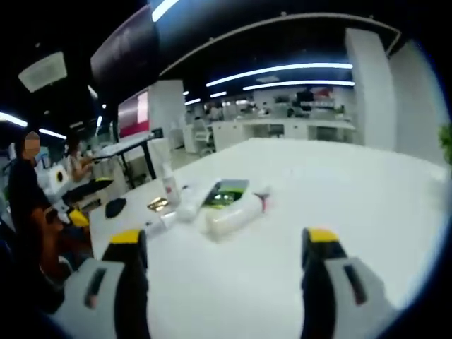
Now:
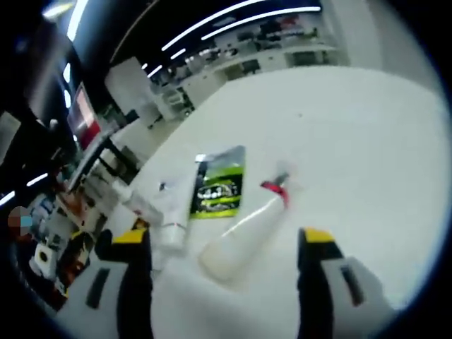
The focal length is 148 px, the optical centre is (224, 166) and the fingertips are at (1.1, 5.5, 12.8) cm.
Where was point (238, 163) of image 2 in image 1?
[242, 187]
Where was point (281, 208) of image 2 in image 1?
[260, 207]
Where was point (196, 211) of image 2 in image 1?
[207, 204]
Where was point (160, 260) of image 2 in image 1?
[171, 223]
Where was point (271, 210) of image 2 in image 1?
[254, 207]
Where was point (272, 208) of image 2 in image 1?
[255, 206]
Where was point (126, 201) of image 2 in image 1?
[166, 179]
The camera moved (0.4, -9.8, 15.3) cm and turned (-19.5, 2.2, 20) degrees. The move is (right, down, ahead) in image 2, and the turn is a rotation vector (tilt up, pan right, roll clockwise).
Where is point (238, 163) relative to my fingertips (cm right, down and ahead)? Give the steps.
Same point in image 1: (242, 187)
Lens distortion: small
Without the rotation = (242, 187) rotated by (19.5, -2.2, -20) degrees = (234, 131)
Parallax in y = 131 - 163 = -32 px
Pixels from centre = 131 - 166 = -35 px
Depth = (focal length × move down - pixels from centre × move ahead) / parallax = (148 × (-9.8) - (-35) × 15.3) / (-32) = (-1450.4 - (-535.5)) / (-32) = -914.9 / (-32) = 28.6 cm
Right of the camera = (x - centre x) × depth / focal length = (238 - 224) × 28.6 / 148 = 2.7 cm
Down from the camera = (y - centre y) × depth / focal length = (163 - 166) × 28.6 / 148 = -0.6 cm
Offset = (right, down, depth) - fingertips = (2.7, -0.6, 28.6) - (1.1, 5.5, 12.8) = (1.6, -6.1, 15.8) cm
Between the fingers? no
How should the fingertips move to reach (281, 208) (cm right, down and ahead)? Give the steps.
Same point in image 1: (260, 207)
Lens distortion: small
Without the rotation = (260, 207) rotated by (19.5, -2.2, -20) degrees = (256, 143)
Parallax in y = 143 - 208 = -65 px
Pixels from centre = 143 - 166 = -23 px
Depth = (focal length × move down - pixels from centre × move ahead) / parallax = (148 × (-9.8) - (-23) × 15.3) / (-65) = (-1450.4 - (-351.9)) / (-65) = -1098.5 / (-65) = 16.9 cm
Right of the camera ≈ 7.1 cm
Down from the camera ≈ 5.1 cm
Offset = (right, down, depth) - fingertips = (7.1, 5.1, 16.9) - (1.1, 5.5, 12.8) = (6.0, -0.4, 4.1) cm
Between the fingers? no
